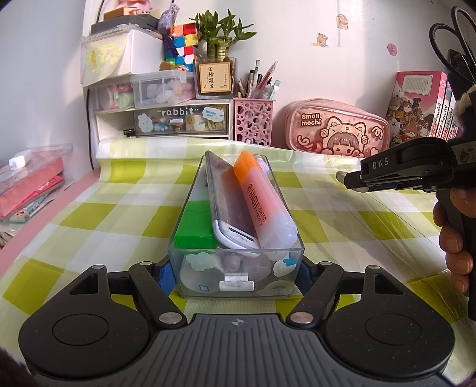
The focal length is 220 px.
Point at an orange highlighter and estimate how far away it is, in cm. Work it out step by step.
Location: (262, 205)
Endpoints: (247, 206), (278, 195)
Apparent size = √((278 - 247)² + (206 - 195)²) = 33 px
Real size ≈ 2.0 cm
Depth = focal length · real size / apparent size = 220 · 2.0 / 33 = 13.3 cm
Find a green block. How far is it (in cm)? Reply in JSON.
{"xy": [195, 228], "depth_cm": 11.2}
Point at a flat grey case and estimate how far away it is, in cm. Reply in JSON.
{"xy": [231, 205], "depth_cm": 13.1}
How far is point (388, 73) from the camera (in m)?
0.361
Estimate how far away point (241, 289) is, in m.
0.119
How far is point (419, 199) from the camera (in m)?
0.257
